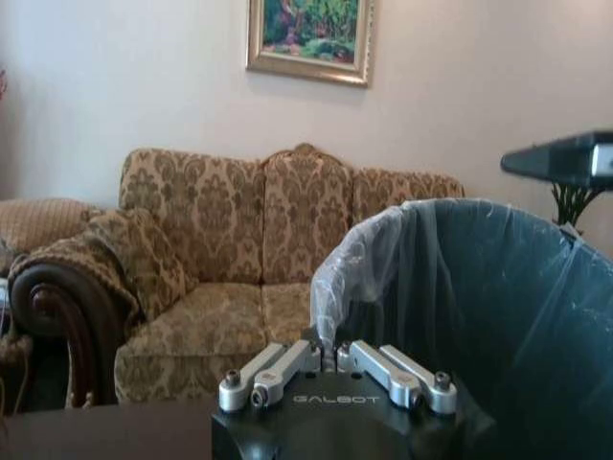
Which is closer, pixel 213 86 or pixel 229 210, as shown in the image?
pixel 229 210

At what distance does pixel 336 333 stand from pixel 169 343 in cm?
107.3

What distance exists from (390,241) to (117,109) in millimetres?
2049

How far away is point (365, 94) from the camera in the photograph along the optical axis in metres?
2.15

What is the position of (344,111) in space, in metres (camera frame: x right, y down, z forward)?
(0.241, -0.607, 2.131)

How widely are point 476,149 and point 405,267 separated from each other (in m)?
2.40

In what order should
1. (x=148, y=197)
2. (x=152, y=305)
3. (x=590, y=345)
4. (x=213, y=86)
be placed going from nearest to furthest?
(x=590, y=345), (x=152, y=305), (x=148, y=197), (x=213, y=86)

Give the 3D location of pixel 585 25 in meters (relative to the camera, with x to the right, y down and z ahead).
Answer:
(2.130, -1.176, 2.390)

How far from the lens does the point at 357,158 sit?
2.18 meters

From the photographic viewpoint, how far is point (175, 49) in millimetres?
1879

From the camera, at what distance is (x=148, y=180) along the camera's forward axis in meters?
1.64

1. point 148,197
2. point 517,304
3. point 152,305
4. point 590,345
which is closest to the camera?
point 590,345

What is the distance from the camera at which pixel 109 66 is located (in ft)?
5.97

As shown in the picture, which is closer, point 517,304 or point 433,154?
point 517,304

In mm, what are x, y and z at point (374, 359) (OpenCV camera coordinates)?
(41, 60, 193)

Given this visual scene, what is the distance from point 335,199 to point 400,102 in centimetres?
80.0

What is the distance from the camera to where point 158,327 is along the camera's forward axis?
3.901ft

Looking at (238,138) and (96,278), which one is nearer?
(96,278)

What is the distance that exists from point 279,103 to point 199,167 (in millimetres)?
636

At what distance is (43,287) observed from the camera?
1.05 meters

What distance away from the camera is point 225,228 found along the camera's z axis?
1.71 meters

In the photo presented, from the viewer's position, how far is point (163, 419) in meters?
0.71

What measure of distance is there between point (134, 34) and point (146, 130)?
41.6 centimetres
